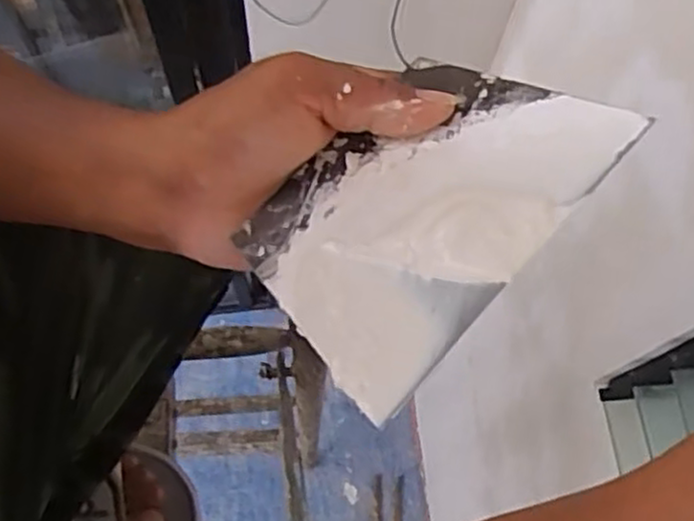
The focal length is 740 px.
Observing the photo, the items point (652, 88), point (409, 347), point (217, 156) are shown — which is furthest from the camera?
point (652, 88)

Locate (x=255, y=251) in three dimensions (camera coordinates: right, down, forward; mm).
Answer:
(-35, -3, 279)

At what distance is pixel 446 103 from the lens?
285mm

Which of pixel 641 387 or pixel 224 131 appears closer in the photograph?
pixel 224 131

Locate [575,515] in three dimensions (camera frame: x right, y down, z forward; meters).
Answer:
(0.116, 0.129, 0.375)

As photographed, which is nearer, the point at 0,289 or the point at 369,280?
the point at 369,280

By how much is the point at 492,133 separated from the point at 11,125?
21.3 centimetres

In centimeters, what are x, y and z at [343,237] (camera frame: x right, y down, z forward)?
(-0.1, -0.8, 27.1)

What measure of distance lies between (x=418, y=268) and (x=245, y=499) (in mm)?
2467

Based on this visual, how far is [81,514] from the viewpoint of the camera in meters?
0.634

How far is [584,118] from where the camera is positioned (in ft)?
0.908

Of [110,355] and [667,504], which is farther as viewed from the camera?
[110,355]

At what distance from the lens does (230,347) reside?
76.2cm

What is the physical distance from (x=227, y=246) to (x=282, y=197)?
0.029 meters

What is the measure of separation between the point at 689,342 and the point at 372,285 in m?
0.562

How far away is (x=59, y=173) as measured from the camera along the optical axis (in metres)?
0.310

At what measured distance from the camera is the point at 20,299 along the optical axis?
1.290 ft

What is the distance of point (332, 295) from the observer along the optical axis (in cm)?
26.0

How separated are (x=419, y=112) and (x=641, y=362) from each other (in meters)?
0.654

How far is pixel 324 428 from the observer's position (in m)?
2.640

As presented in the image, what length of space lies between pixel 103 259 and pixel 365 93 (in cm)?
18.5

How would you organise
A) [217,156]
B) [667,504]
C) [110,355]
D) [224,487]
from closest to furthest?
[217,156]
[667,504]
[110,355]
[224,487]

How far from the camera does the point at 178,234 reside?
28.5 cm
